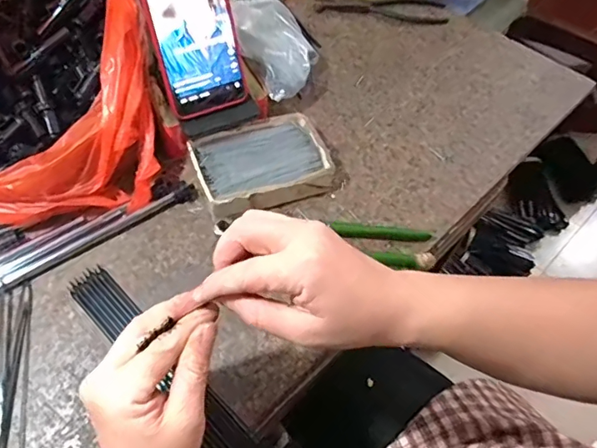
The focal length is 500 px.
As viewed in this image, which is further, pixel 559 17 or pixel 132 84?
pixel 559 17

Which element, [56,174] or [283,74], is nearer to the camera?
[56,174]

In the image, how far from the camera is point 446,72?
62.6cm

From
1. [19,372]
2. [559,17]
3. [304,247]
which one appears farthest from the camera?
[559,17]

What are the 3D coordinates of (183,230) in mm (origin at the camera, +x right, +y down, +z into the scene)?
(-114, 6, 474)

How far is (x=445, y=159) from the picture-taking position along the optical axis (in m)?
0.555

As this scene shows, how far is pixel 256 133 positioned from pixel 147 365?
0.294 meters

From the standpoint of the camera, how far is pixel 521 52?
66.0cm

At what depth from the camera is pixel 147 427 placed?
261mm

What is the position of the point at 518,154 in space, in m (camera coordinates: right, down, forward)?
(0.232, -0.076, 0.562)

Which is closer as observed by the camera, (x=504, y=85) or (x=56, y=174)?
(x=56, y=174)

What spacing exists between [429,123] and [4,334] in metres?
0.483

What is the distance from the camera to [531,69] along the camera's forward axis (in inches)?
25.95

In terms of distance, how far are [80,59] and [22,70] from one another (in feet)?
0.187

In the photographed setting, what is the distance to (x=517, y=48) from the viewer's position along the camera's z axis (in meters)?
0.659

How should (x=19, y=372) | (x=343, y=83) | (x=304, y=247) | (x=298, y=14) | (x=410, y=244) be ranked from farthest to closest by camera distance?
(x=298, y=14) > (x=343, y=83) > (x=410, y=244) > (x=19, y=372) > (x=304, y=247)

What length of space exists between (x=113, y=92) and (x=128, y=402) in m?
0.276

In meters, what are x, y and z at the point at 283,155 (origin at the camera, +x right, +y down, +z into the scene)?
(-0.018, -0.072, 0.511)

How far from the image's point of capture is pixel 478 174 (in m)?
0.543

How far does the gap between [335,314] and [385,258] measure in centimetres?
21.1

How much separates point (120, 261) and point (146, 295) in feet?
0.153

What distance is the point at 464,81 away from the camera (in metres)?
0.624

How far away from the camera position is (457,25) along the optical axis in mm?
685
